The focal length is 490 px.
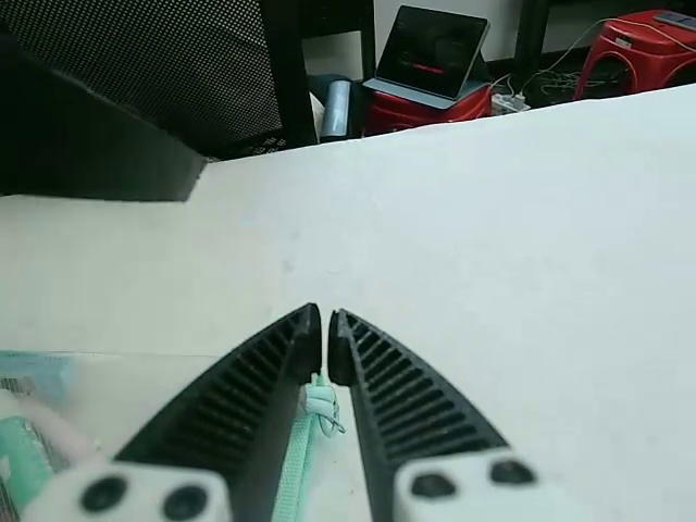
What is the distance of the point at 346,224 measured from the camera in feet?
1.20

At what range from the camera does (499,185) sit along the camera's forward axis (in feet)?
1.25

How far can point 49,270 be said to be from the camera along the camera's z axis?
0.36 metres

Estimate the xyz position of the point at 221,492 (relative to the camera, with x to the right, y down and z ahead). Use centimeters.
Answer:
(-1.8, 3.6, 7.4)

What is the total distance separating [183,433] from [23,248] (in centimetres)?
36.6

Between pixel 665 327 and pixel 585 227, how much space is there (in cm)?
8.8

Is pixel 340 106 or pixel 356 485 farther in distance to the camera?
pixel 340 106

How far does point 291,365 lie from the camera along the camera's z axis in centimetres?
11.7

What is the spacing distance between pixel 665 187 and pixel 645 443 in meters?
0.21

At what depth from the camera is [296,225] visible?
37.1 centimetres

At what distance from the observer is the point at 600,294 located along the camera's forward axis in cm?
29.1

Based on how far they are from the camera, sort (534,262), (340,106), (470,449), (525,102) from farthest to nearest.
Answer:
(525,102) → (340,106) → (534,262) → (470,449)

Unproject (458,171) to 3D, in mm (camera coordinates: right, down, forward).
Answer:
(95, -67, 401)

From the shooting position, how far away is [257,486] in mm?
90

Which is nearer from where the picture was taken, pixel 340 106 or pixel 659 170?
pixel 659 170

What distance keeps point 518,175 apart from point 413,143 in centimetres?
9.7

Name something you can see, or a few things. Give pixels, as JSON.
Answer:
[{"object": "cord", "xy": [318, 401]}]

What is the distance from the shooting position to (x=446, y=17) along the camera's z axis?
1.02m
